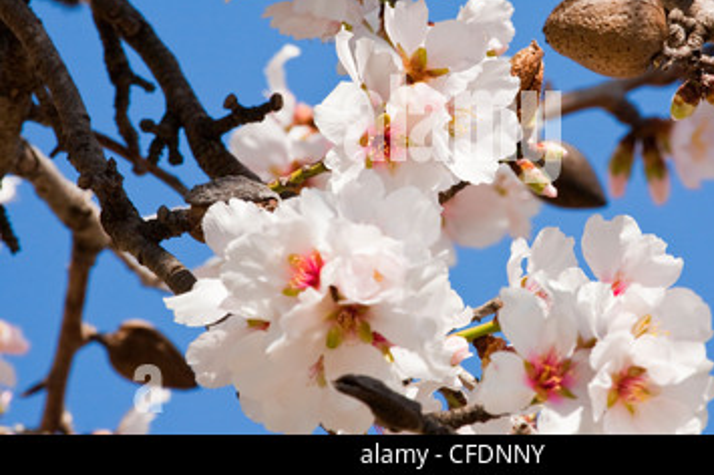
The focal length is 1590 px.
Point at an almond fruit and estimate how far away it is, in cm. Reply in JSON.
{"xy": [610, 29], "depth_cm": 43.6}
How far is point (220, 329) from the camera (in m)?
0.439
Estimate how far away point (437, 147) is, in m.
0.473
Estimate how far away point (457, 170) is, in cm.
47.6
